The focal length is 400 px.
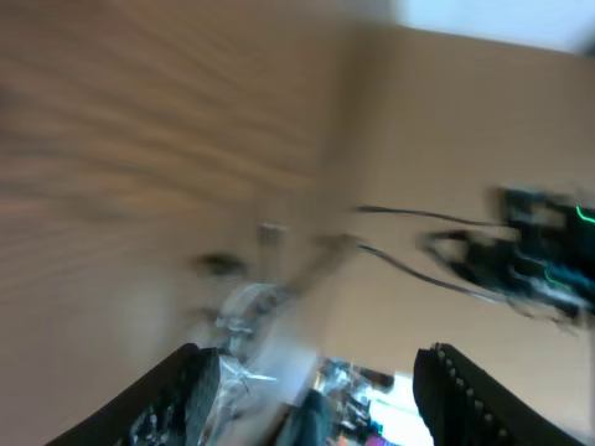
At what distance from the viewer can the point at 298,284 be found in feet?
1.833

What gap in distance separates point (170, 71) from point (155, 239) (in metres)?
0.084

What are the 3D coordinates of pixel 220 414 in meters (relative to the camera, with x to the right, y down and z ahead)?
(-0.070, 0.175, 0.371)

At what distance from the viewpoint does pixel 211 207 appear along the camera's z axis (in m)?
0.262

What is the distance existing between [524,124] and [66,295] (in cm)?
92.9

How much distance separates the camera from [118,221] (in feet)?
0.597

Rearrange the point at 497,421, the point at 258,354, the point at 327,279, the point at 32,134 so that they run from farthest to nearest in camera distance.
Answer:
the point at 327,279, the point at 258,354, the point at 32,134, the point at 497,421

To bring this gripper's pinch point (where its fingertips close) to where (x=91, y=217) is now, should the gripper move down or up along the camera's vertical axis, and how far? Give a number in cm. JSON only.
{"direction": "up", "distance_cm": 3.6}

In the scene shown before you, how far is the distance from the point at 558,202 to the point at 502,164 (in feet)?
1.473

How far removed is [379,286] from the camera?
990 millimetres

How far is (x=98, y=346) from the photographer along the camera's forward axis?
0.189m

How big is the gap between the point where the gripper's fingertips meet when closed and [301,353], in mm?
668

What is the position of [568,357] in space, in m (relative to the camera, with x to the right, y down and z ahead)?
(0.627, 0.311, 0.891)

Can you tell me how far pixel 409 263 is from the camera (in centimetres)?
96.0

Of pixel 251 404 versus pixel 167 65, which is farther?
pixel 251 404

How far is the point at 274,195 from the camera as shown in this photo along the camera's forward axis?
1.233 feet

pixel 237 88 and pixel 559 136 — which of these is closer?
pixel 237 88

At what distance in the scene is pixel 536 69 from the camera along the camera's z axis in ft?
2.697

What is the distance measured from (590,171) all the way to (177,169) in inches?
36.21

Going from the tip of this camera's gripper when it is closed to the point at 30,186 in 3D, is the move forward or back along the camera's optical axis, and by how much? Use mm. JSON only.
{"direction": "forward", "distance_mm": 42}

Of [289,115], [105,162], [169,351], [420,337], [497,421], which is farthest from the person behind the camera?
[420,337]

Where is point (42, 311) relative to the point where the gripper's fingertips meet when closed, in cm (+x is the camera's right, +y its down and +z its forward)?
(-9.9, -0.1, 5.9)

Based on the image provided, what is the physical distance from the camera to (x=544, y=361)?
90.7 centimetres

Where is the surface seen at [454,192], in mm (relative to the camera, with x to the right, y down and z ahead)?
(361, -70, 907)

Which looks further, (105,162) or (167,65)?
(167,65)

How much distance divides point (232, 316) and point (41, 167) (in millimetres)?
229

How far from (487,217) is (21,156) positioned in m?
0.924
